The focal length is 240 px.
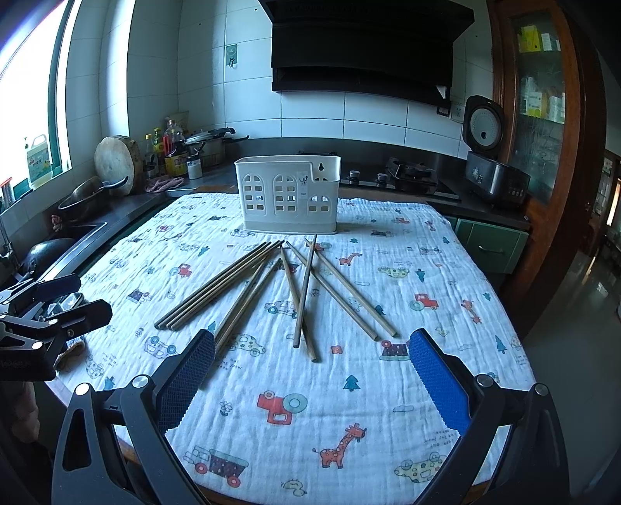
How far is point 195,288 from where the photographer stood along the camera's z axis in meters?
0.328

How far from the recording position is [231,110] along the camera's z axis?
107.8cm

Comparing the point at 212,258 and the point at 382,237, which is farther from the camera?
the point at 382,237

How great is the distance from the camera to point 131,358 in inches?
8.44

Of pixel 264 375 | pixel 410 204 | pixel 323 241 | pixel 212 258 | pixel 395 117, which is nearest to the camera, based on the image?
pixel 264 375

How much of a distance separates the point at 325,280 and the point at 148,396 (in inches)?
11.54

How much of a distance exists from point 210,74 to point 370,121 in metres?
0.941

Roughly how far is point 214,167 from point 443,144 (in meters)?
1.225

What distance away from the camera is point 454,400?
6.2cm

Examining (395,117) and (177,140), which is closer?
(177,140)

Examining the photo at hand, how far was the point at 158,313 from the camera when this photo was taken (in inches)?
11.03

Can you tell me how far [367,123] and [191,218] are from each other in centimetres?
99.0

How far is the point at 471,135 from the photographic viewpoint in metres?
0.829

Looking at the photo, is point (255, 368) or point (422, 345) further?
point (255, 368)

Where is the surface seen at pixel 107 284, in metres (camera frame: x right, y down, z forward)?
(-0.371, 0.037, 0.321)

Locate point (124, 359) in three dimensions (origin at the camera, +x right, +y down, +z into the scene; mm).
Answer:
(-229, 117, 211)

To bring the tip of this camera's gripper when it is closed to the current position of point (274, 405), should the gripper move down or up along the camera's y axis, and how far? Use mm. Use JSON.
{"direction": "down", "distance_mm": 94}

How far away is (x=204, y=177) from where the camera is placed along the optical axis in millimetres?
932

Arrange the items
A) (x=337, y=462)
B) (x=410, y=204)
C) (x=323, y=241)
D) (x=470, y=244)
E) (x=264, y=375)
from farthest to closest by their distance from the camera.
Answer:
(x=470, y=244) → (x=410, y=204) → (x=323, y=241) → (x=264, y=375) → (x=337, y=462)

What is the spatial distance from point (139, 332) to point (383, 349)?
0.308 metres

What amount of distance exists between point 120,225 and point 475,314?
0.967 meters

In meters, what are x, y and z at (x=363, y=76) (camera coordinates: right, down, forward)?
(0.256, -0.902, 0.864)

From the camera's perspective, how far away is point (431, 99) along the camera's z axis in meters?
0.862

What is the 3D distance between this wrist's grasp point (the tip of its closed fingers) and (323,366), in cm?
12.3

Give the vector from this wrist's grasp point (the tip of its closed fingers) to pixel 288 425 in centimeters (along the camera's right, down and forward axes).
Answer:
(-2.0, 10.6, 4.8)

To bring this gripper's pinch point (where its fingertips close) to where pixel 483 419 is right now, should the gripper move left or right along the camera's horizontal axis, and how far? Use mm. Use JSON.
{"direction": "right", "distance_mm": 50}

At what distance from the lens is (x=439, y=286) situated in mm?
332
